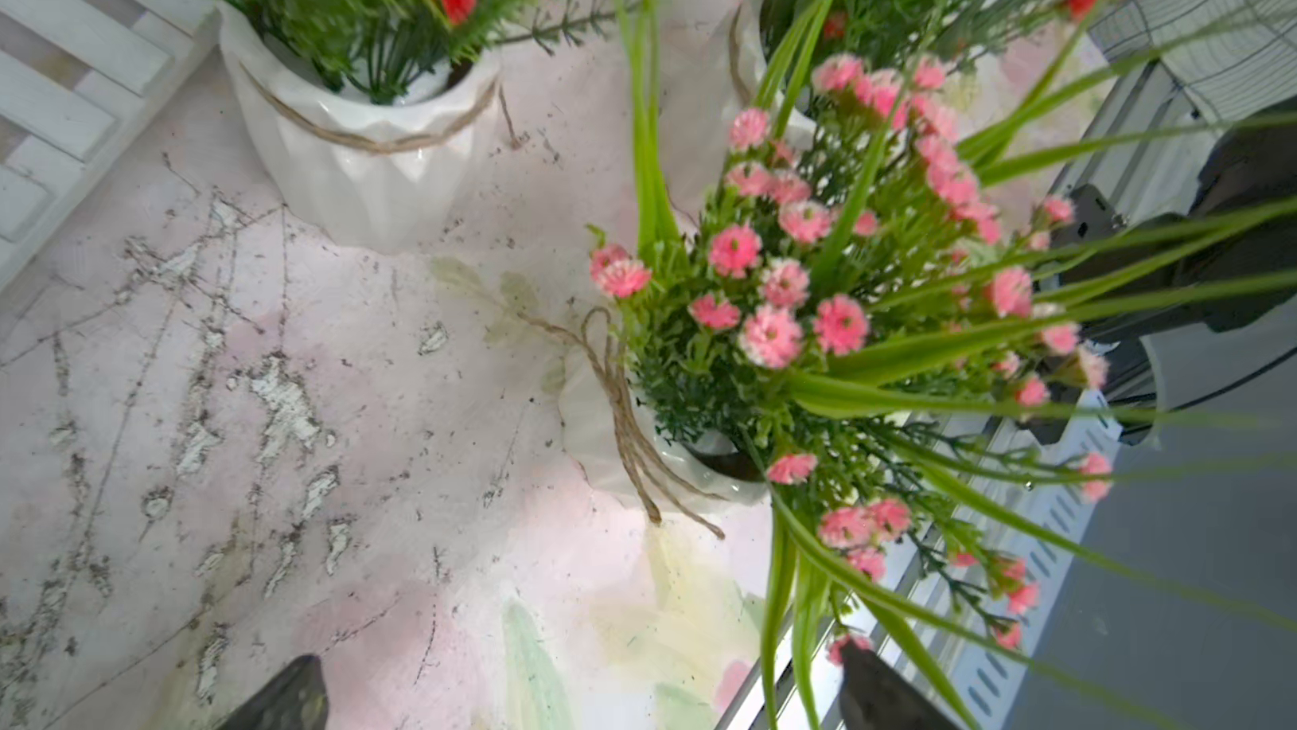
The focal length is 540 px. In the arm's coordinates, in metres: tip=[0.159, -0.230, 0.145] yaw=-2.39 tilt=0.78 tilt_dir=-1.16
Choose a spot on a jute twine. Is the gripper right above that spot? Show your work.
Jute twine: at (645, 465)
Spot straight below the gripper: (483, 598)
Offset right in the image ≈ 0.042 m
Offset up in the image ≈ 0.045 m
Image right, in the arm's axes = (cos(yaw), sin(yaw)) = (cos(-2.39), sin(-2.39)) = (-0.731, -0.683)
Image up, in the arm's axes = (-sin(yaw), cos(yaw)) = (0.683, -0.731)
Move = offset right * image right + offset up * image up = 0.042 * (-0.731, -0.683) + 0.045 * (0.683, -0.731) = (0.000, -0.062) m
Target = tip + move = (0.159, -0.230) + (0.000, -0.062) = (0.159, -0.292) m
Distance to move = sqrt(0.000^2 + (-0.062)^2) = 0.062 m
Lined up (within 0.02 m)? 0.062 >= 0.02, so no
